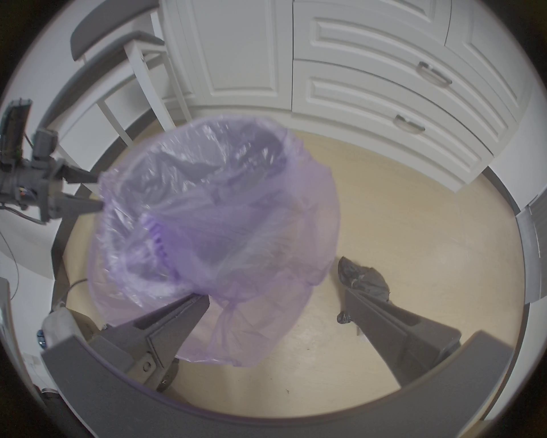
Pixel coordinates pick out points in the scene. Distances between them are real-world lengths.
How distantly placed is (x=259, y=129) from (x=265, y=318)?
13.01 inches

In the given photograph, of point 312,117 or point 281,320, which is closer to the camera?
point 281,320

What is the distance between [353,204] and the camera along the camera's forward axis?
0.377 meters

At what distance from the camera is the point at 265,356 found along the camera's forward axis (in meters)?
0.236

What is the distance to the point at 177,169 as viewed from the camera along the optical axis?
6.98 inches

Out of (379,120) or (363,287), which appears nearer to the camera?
(363,287)

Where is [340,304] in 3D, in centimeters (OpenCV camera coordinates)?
(14.4, 18.0, 27.3)

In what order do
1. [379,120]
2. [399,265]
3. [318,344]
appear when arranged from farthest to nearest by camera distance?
[379,120]
[399,265]
[318,344]

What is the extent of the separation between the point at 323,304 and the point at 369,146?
55.2 cm

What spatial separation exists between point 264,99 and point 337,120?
0.273 meters

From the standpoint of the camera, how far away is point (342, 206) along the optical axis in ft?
1.236

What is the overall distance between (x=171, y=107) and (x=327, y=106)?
0.796 metres

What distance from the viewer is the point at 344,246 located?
1.079ft

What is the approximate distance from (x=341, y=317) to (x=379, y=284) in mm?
116

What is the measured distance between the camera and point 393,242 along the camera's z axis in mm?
322

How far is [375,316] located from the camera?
58 millimetres

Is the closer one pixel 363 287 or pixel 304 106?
pixel 363 287

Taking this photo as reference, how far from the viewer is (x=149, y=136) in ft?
2.107

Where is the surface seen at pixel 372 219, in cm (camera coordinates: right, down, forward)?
(27.0, -0.1, 35.5)

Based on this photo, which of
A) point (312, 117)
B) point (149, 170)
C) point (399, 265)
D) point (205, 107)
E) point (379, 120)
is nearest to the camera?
point (149, 170)

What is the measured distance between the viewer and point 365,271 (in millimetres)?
234

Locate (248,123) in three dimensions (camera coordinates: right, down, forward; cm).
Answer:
(-3.0, -11.9, 16.3)

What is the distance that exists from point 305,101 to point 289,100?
0.187 ft
